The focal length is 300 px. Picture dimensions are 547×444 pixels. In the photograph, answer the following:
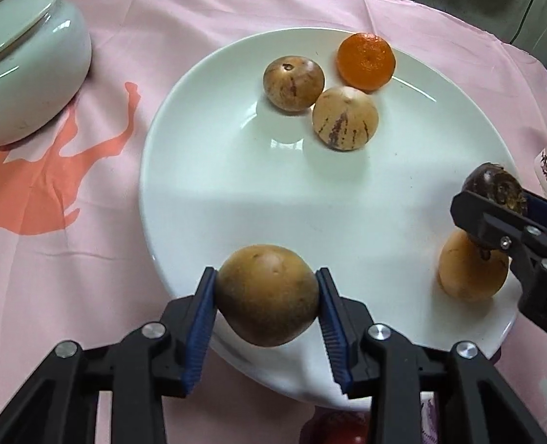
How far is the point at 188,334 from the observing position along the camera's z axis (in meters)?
0.079

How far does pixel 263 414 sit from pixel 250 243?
90mm

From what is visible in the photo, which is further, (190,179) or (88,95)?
(88,95)

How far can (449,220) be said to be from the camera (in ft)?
0.587

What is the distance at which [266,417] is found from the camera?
0.127 metres

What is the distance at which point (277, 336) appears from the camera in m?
0.105

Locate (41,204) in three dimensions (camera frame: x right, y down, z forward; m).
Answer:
(-0.145, -0.008, 0.147)

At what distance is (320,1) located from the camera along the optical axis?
0.256 metres

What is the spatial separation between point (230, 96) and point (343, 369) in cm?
16.9

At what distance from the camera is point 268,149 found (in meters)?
0.181

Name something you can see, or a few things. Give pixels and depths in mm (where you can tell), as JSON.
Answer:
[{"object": "white plate", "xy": [217, 191], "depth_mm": 163}, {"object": "round brown-yellow fruit", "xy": [265, 279], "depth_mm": 102}, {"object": "mandarin", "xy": [366, 61], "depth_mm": 186}, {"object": "pale lidded bowl", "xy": [16, 67]}]

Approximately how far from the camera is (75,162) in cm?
16.0

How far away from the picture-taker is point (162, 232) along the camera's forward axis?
130mm

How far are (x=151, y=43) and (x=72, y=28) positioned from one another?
0.072 m

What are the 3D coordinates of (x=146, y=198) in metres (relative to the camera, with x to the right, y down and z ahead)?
(-0.059, -0.010, 0.130)

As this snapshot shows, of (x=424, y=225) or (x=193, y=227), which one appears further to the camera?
(x=424, y=225)

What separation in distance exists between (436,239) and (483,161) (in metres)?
0.086

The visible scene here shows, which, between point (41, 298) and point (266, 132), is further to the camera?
point (266, 132)
